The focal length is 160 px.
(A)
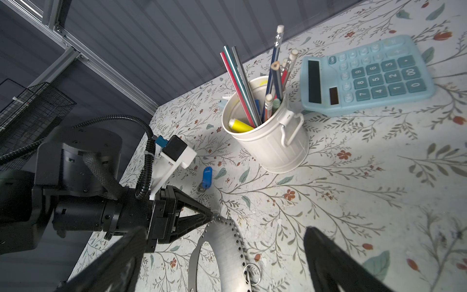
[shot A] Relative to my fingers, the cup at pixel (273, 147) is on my right.
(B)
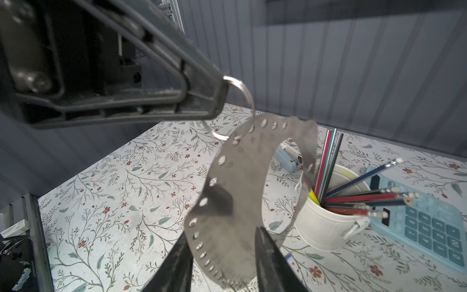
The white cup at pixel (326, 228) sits 229mm from the gripper's fingertips.
